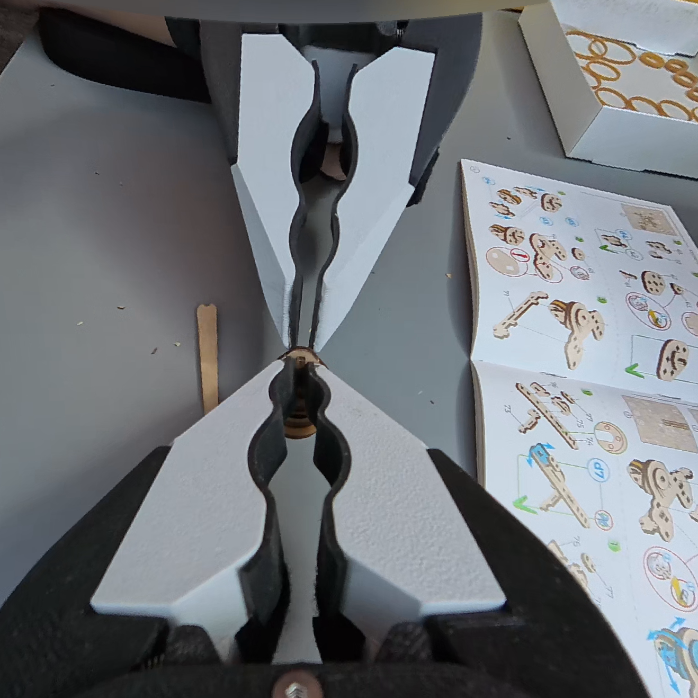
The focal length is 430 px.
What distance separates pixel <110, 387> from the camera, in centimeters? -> 16.2
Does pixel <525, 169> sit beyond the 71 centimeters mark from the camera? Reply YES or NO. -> NO
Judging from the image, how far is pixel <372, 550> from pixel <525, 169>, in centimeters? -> 30.2
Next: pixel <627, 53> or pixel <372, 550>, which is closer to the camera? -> pixel <372, 550>
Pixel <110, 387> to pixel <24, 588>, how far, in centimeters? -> 11.7
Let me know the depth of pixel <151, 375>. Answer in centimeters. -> 16.9
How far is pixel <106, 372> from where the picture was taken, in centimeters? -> 16.5
